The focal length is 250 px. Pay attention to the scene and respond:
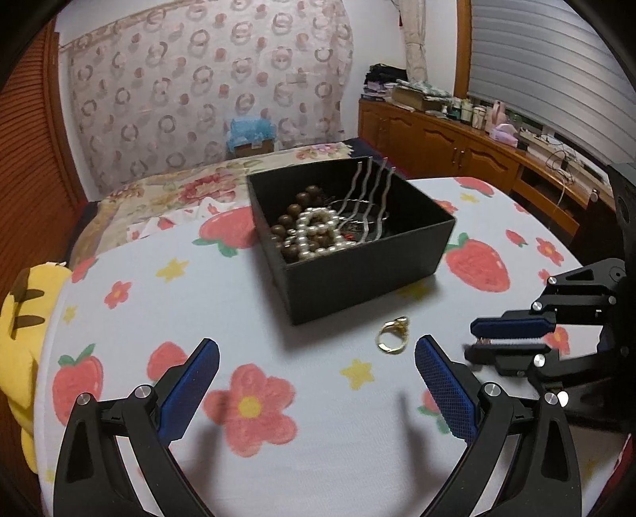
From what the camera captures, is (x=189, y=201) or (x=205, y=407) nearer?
(x=205, y=407)

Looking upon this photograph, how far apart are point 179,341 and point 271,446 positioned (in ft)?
0.319

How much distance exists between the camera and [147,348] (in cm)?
14.3

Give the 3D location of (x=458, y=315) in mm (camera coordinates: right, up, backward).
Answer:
(109, -35, -164)

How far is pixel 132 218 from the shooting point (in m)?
0.756

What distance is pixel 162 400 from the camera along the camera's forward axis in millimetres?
62

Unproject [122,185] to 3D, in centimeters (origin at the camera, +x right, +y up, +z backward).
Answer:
(-162.5, 70.7, -145.8)

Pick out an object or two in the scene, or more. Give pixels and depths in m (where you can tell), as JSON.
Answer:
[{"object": "yellow plush toy", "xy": [20, 330]}, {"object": "wooden cabinet", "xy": [456, 143], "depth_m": 1.140}, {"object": "gold ring", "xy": [393, 336]}, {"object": "pearl string", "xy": [318, 233]}, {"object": "bed", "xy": [167, 191], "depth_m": 0.957}, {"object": "black open box", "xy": [357, 271], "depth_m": 0.144}]

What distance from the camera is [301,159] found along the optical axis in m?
1.134

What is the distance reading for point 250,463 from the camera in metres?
0.098

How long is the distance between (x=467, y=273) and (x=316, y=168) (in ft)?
0.569

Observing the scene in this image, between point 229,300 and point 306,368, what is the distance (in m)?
0.079

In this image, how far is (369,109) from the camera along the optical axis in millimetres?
1757

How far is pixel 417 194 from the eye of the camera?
184 mm

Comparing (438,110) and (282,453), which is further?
(438,110)

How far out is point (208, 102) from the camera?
4.579ft

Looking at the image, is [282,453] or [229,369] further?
[229,369]

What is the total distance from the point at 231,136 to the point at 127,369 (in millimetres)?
1967
